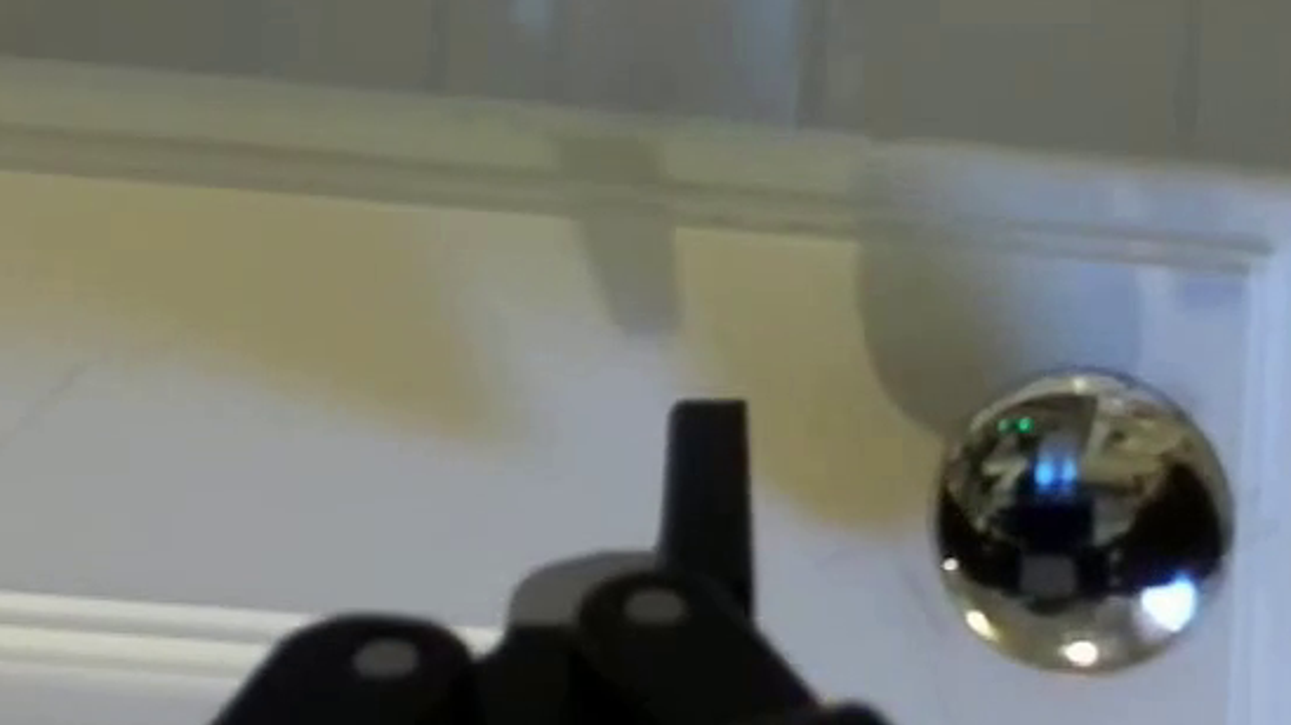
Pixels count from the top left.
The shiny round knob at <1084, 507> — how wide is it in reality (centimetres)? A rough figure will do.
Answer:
approx. 3 cm
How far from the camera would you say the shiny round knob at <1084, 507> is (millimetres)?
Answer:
approx. 191 mm
